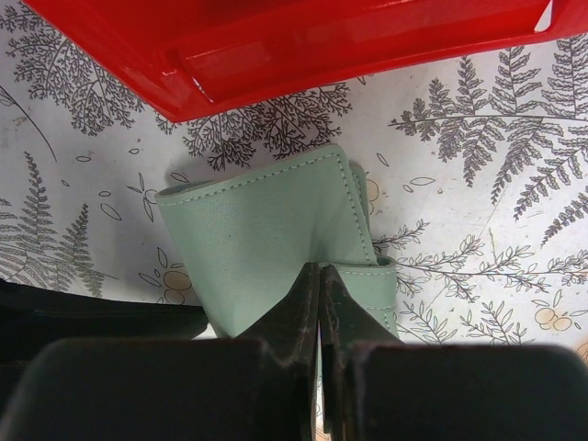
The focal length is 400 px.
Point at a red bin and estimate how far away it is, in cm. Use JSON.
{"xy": [297, 46], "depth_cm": 9.7}
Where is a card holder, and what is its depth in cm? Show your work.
Location: (251, 230)
Endpoints: (193, 286), (371, 238)
Size in pixels = √((371 − 193)² + (286 − 238)²) = 184 px
Physical size ≈ 7.6 cm
Distance from the camera = focal length × physical size / size in pixels = 400 × 7.6 / 184 = 16.5 cm
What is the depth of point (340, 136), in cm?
14.8
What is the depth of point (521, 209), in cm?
15.9
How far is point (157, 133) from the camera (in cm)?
14.9
